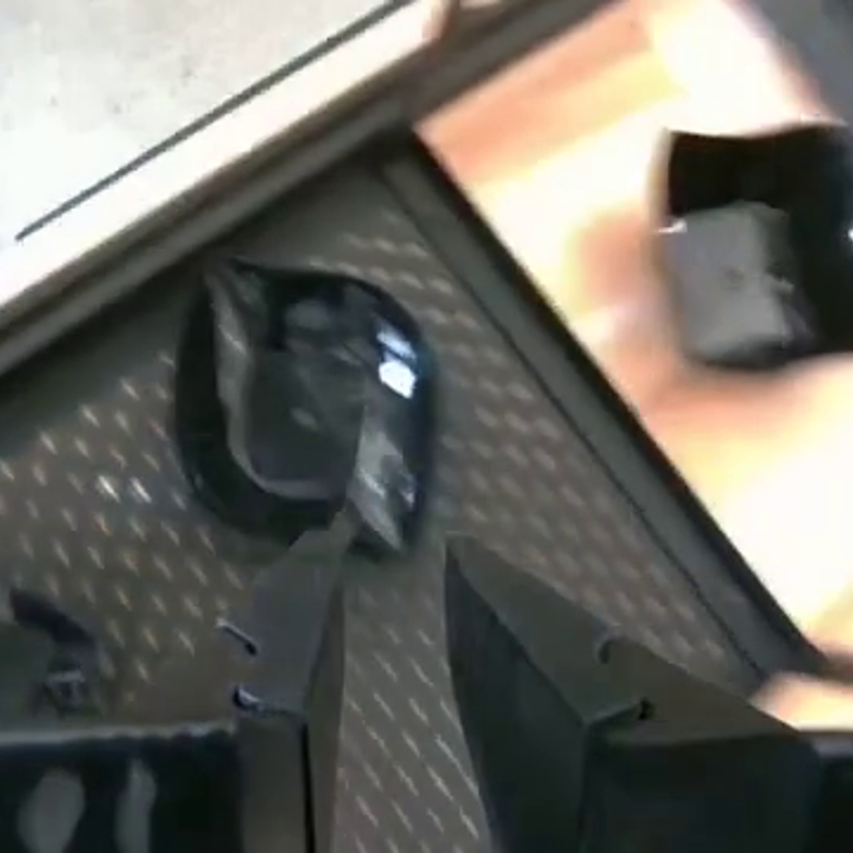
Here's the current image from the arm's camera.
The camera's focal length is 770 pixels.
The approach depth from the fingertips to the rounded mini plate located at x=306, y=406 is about 13.3 centimeters.
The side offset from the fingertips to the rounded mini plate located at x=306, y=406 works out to 1.9 centimeters to the left.
